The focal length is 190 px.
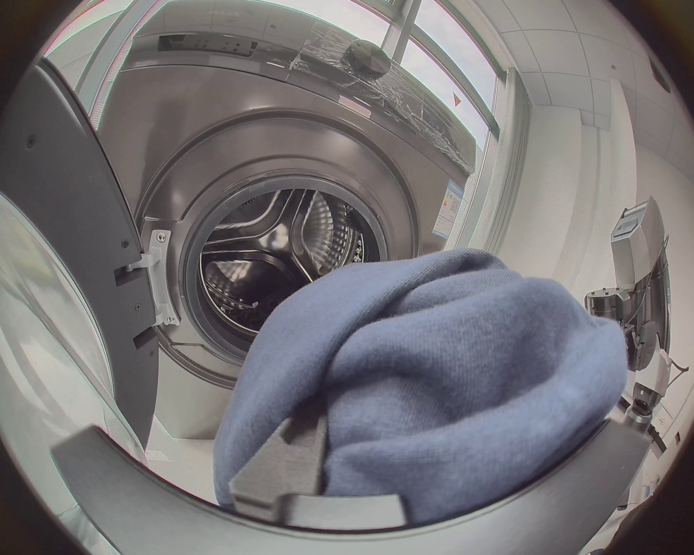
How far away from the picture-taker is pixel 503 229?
169.2 cm

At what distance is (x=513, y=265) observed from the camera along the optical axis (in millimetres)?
1726

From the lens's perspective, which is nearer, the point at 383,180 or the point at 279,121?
the point at 279,121

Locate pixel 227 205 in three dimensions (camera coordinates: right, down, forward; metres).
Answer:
(-0.130, -0.078, 0.175)

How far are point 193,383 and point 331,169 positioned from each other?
0.41 m

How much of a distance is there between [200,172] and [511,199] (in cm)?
252.6

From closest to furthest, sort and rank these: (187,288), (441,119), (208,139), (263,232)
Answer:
1. (208,139)
2. (187,288)
3. (441,119)
4. (263,232)

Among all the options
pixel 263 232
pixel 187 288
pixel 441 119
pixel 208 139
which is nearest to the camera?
pixel 208 139

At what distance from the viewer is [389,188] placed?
25.9cm

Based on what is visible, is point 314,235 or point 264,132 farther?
point 314,235

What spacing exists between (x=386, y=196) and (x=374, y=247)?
0.277ft

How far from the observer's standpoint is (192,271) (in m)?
0.19

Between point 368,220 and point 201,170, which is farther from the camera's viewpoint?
point 368,220

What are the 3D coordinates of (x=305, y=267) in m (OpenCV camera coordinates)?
(-0.127, -0.026, 0.574)

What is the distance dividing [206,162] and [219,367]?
0.997ft

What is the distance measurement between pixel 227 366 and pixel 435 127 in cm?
51.9

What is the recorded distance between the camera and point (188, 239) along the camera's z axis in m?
0.17

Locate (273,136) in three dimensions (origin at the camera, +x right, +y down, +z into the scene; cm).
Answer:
(-8.0, -15.3, 16.7)

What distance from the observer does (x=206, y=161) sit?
0.15m

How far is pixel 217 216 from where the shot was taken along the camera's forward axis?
17.7 cm

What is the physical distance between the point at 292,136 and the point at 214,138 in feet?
0.28

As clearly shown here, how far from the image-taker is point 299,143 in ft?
0.60

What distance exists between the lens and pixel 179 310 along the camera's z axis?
0.20 meters
